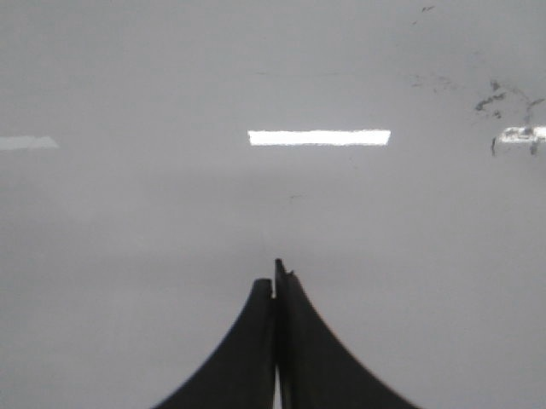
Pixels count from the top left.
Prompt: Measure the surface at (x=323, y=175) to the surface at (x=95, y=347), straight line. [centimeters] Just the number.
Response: 24.0

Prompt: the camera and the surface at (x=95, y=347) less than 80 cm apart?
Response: Yep

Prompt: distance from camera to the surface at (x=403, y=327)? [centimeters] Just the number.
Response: 33.7

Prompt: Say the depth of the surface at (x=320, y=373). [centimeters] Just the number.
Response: 7.0

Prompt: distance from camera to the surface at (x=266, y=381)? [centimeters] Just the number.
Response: 6.8

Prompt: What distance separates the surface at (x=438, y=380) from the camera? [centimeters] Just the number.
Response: 33.7

